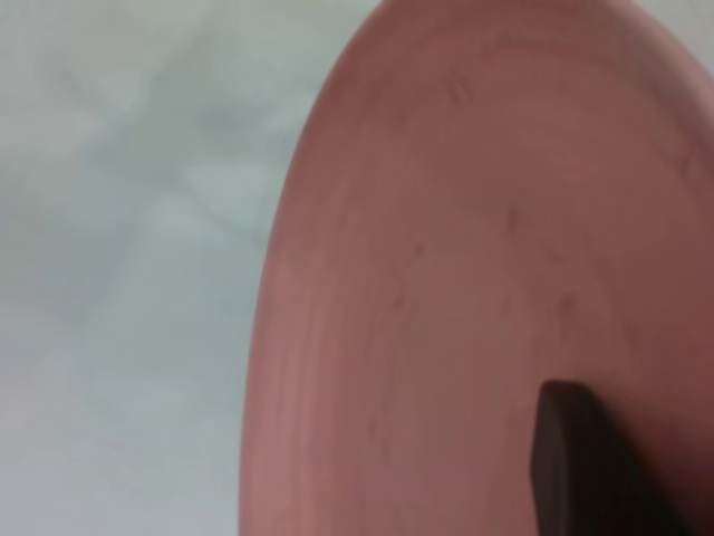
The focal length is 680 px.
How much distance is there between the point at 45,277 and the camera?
348 mm

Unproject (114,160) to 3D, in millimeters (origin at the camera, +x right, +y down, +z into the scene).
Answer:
(-131, -63, 378)

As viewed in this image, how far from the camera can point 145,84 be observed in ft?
1.306

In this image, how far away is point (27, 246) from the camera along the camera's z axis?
0.354 meters

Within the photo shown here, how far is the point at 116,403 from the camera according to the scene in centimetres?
32.7

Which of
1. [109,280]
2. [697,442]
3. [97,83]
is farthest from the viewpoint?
[97,83]

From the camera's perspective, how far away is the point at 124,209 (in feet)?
1.202

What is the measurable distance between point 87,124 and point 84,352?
0.438ft

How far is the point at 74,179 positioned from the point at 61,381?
0.112m

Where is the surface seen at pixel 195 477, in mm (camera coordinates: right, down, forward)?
(-72, 95, 318)

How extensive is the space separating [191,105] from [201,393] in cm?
16.9

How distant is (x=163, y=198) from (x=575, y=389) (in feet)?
0.948

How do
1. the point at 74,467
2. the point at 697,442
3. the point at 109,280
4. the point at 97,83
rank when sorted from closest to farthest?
the point at 697,442
the point at 74,467
the point at 109,280
the point at 97,83

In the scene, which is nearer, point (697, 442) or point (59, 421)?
point (697, 442)

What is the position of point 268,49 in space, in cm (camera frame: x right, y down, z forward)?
(-5.0, -13.6, 41.4)

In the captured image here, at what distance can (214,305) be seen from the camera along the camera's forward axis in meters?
0.350

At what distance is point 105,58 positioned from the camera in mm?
403

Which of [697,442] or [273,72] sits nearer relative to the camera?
[697,442]

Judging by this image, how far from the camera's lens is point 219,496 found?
0.315m

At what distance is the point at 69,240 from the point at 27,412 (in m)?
0.090

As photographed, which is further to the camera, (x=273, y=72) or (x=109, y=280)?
(x=273, y=72)

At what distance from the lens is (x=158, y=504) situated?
0.312 metres

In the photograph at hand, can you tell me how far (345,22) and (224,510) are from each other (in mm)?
293
